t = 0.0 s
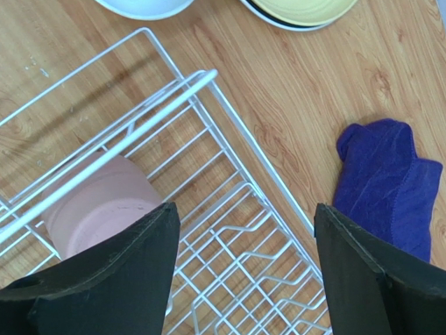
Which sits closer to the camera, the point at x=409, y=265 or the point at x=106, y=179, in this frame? point at x=409, y=265
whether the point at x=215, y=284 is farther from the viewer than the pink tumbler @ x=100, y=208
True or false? true
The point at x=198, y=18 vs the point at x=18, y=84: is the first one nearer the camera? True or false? false
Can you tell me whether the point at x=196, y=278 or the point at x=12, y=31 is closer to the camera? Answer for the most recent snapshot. point at x=12, y=31
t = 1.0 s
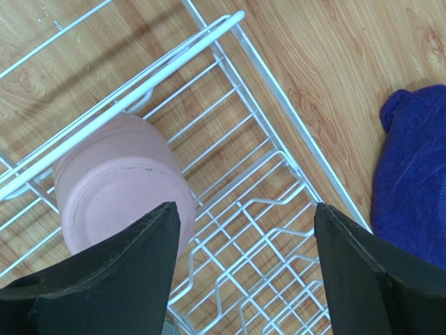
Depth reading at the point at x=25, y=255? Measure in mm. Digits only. 330
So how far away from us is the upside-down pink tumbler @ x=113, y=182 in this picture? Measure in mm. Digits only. 173
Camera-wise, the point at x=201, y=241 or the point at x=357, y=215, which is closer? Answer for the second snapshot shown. point at x=357, y=215
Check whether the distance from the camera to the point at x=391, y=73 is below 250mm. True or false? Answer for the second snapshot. false
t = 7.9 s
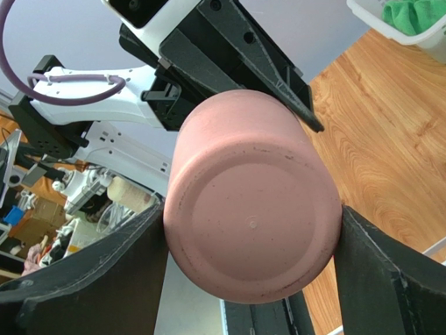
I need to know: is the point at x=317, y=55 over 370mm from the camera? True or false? true
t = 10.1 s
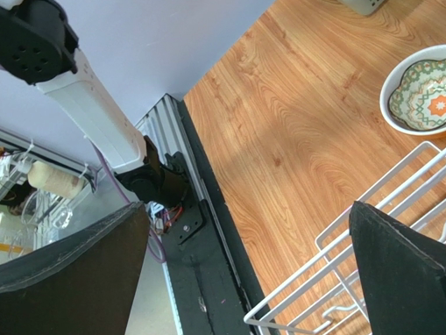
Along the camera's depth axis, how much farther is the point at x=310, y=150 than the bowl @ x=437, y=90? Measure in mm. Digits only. 125
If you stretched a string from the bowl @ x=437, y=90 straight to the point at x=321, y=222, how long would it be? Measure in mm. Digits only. 222
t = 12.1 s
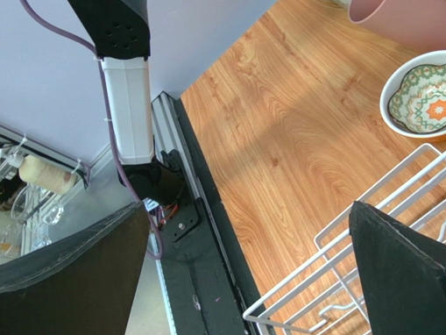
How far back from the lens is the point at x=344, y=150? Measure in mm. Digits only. 529
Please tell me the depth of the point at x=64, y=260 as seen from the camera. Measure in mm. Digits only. 91
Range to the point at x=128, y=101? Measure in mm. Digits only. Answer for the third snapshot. 437
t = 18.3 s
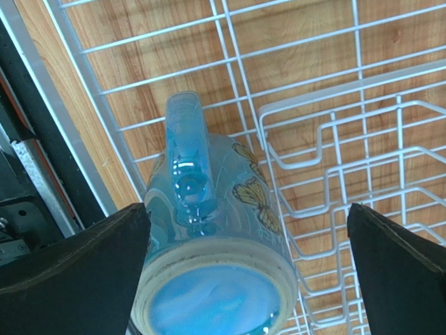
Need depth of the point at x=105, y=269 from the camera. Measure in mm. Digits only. 108
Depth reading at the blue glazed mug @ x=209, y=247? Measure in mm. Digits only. 167
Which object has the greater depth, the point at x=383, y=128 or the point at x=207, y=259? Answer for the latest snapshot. point at x=383, y=128
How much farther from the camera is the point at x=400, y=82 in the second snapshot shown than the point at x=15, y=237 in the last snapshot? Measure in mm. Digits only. 83
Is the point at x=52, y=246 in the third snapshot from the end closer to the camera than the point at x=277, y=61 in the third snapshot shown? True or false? true
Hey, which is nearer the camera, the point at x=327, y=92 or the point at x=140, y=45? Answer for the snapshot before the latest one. point at x=140, y=45
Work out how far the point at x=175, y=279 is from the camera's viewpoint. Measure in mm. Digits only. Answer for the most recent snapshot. 170
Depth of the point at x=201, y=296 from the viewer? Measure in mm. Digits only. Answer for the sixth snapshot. 180
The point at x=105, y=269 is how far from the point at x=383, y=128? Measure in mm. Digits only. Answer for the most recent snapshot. 277
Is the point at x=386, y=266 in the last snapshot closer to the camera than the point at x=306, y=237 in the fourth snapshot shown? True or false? true
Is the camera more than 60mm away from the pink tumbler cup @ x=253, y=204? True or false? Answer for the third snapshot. true
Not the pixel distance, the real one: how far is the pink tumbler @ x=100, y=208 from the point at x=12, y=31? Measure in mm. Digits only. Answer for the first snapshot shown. 214
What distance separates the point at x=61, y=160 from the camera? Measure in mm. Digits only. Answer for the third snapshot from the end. 986
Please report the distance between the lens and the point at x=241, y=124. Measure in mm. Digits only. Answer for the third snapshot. 126
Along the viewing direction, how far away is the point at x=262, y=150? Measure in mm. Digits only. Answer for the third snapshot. 117
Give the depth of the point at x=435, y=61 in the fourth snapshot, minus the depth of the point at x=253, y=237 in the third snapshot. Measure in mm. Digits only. 305
